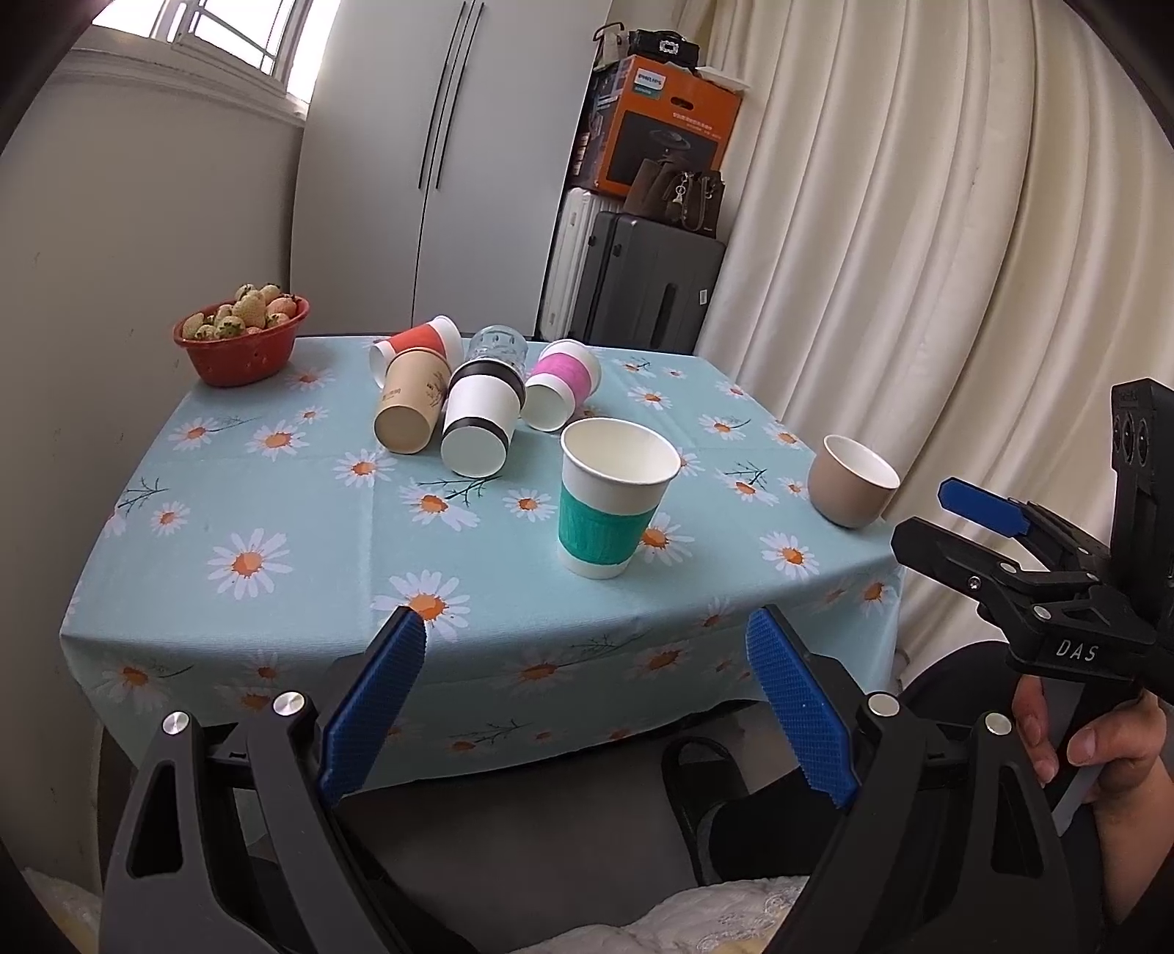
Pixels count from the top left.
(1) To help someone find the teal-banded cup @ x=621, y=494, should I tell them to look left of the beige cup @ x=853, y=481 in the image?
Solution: Yes
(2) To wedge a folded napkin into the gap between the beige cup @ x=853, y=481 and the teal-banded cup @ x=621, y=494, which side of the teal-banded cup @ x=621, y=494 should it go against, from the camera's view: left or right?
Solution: Right
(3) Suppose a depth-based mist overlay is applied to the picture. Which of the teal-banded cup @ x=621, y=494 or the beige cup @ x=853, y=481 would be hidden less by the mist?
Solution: The teal-banded cup
